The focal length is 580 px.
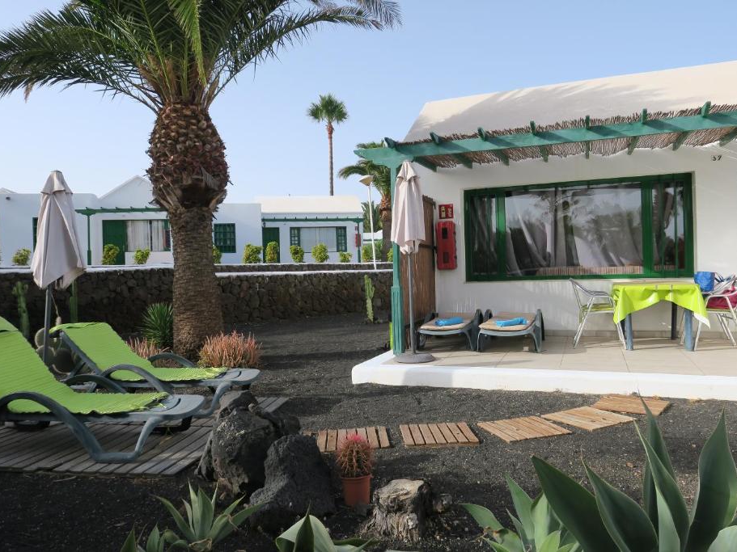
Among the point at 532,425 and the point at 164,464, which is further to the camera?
the point at 532,425

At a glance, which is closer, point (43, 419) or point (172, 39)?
point (43, 419)

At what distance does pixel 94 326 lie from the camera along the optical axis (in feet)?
19.5

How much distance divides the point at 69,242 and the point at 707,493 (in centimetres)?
612

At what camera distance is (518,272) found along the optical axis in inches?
346

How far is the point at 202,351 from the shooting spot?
7.80 meters

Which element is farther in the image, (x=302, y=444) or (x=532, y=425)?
(x=532, y=425)

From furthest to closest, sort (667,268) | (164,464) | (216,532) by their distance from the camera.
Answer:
(667,268) → (164,464) → (216,532)

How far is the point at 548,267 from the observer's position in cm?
870

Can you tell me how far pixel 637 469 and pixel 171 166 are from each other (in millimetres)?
6878

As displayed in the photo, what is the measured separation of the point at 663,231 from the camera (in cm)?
817

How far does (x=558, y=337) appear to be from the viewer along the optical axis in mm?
8451

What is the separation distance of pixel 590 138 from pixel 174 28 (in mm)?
5447

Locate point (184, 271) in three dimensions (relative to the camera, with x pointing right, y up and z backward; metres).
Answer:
(-2.67, 0.06, -8.36)

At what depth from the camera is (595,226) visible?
852 cm

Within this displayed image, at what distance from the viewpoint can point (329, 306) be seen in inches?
625

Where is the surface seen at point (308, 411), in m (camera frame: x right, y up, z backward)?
(-0.57, -1.29, -5.44)

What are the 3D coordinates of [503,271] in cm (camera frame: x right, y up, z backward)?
(206, 6, -879)

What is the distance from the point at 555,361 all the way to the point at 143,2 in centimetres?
660

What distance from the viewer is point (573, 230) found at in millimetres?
8639

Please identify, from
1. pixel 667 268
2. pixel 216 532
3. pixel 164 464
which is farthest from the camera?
pixel 667 268

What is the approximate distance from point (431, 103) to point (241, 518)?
853 cm

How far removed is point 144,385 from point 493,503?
360cm
